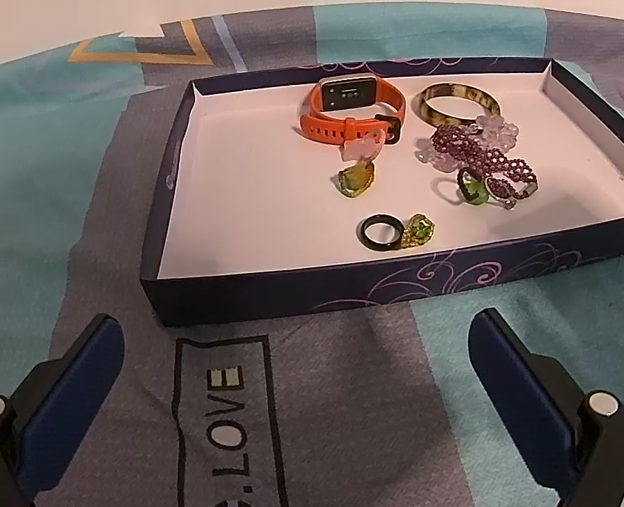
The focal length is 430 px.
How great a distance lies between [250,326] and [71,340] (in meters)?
0.09

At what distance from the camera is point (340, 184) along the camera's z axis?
232 millimetres

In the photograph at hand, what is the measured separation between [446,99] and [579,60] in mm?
240

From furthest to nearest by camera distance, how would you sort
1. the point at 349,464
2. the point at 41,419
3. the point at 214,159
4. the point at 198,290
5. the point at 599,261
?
the point at 214,159 > the point at 599,261 > the point at 198,290 > the point at 349,464 > the point at 41,419

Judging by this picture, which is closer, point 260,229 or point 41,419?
point 41,419

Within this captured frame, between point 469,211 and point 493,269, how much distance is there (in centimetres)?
5.4

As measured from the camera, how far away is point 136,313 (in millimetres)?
184

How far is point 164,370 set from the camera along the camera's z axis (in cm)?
16.5

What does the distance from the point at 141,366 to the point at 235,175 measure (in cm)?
12.8

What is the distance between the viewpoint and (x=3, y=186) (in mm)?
256

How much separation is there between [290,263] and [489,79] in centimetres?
23.1

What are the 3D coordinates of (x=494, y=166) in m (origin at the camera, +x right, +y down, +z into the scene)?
(0.109, -0.049, 0.236)

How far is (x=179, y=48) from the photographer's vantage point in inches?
13.77

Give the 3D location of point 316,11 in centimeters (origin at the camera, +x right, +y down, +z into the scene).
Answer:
(0.6, -21.9, 34.6)

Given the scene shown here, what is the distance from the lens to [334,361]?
0.17 meters

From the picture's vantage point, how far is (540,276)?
18.9 cm

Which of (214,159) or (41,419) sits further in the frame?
(214,159)

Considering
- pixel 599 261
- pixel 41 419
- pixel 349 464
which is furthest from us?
pixel 599 261

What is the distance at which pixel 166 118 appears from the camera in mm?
302

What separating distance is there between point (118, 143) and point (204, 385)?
0.20 meters

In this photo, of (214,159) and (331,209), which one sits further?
(214,159)

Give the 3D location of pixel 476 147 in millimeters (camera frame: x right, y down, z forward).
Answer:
(99, -61, 238)

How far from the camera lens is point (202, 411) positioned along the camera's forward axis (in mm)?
154
